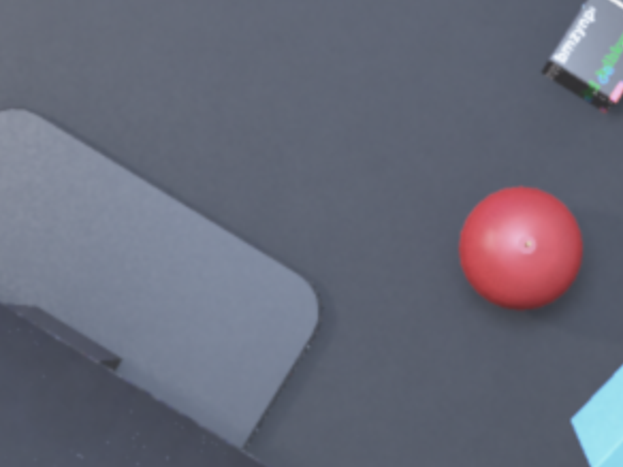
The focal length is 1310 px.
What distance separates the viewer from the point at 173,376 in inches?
28.49

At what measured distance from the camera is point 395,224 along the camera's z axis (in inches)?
28.88

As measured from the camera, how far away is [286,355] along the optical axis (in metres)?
0.721

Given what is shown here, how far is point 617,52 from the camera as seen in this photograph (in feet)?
2.288

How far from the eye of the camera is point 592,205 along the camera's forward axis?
0.728 m
